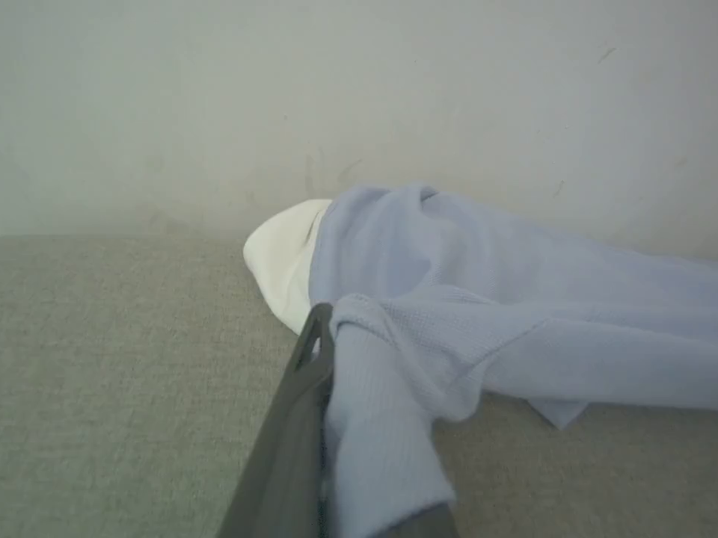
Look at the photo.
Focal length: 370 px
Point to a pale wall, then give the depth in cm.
x=351, y=90, 32.0 centimetres

